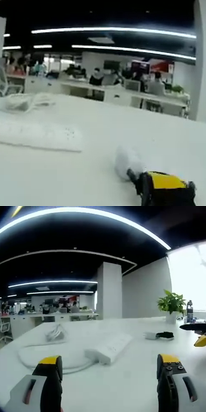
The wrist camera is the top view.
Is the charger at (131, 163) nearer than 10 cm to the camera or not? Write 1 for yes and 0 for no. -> 0
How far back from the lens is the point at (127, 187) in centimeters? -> It's roughly 23.9 cm from the lens.
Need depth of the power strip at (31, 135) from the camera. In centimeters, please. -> Approximately 31.3 cm.
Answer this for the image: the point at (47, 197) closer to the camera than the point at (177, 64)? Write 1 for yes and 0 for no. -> 1
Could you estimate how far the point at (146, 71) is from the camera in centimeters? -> Looks like 509.0 cm.
